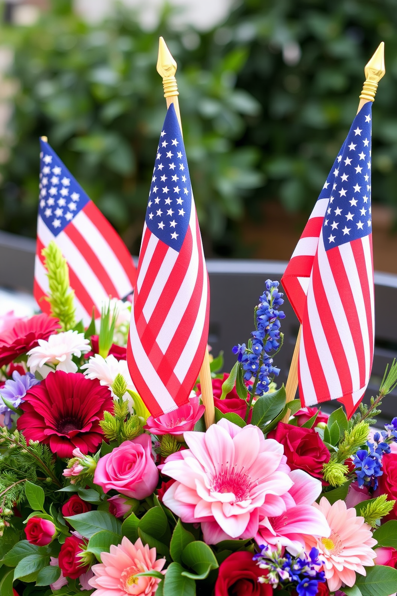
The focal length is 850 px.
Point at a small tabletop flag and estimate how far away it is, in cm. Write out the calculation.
Location: (336, 280)
Edges: (327, 399), (365, 103)
Size in the image = √((365 - 327)² + (399 - 103)²) = 298 px
Physical size ≈ 23.9 cm
Distance from the camera = focal length × physical size / size in the image = 850 × 23.9 / 298 = 68.2 cm
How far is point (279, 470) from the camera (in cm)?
65.4
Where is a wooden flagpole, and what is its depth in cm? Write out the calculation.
Location: (172, 96)
Edges: (163, 40), (211, 424)
Size in the image = √((211 - 163)² + (424 - 40)²) = 387 px
Physical size ≈ 30.6 cm
Distance from the camera = focal length × physical size / size in the image = 850 × 30.6 / 387 = 67.2 cm
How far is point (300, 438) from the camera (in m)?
0.68
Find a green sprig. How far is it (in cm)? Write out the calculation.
Location: (59, 286)
Edges: (51, 240), (68, 329)
Size in the image = √((68 - 51)² + (329 - 240)²) = 91 px
Physical size ≈ 8.7 cm
Distance from the camera = focal length × physical size / size in the image = 850 × 8.7 / 91 = 81.3 cm
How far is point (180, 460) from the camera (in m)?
0.65
